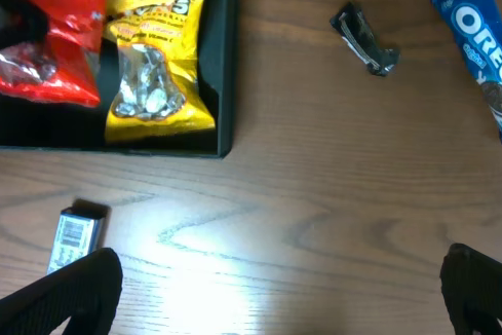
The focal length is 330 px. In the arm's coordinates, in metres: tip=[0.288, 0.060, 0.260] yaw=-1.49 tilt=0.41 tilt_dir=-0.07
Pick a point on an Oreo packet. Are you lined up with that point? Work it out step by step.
Oreo packet: at (462, 0)
Spot straight below the gripper: (264, 174)
Error right in the picture ~ 0.199 m
Error up in the picture ~ 0.179 m
Picture right, in the arm's axes = (cos(yaw), sin(yaw)) = (cos(-1.49), sin(-1.49)) = (0.081, -0.997)
Picture up, in the arm's axes = (-sin(yaw), cos(yaw)) = (0.997, 0.081)
Move = error right * picture right + error up * picture up = 0.199 * (0.081, -0.997) + 0.179 * (0.997, 0.081) = (0.195, -0.184) m
New position = tip + move = (0.288, 0.060) + (0.195, -0.184) = (0.483, -0.124) m
Distance to move = sqrt(0.195**2 + (-0.184)**2) = 0.268 m
Lined up (within 0.02 m)? 0.268 >= 0.02, so no
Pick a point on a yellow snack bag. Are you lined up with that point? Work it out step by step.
Yellow snack bag: at (154, 7)
Spot straight below the gripper: (264, 174)
Error right in the picture ~ -0.101 m
Error up in the picture ~ 0.157 m
Picture right, in the arm's axes = (cos(yaw), sin(yaw)) = (cos(-1.49), sin(-1.49)) = (0.081, -0.997)
Picture up, in the arm's axes = (-sin(yaw), cos(yaw)) = (0.997, 0.081)
Move = error right * picture right + error up * picture up = -0.101 * (0.081, -0.997) + 0.157 * (0.997, 0.081) = (0.148, 0.113) m
New position = tip + move = (0.288, 0.060) + (0.148, 0.113) = (0.436, 0.173) m
Distance to move = sqrt(0.148**2 + 0.113**2) = 0.186 m
Lined up (within 0.02 m)? 0.186 >= 0.02, so no
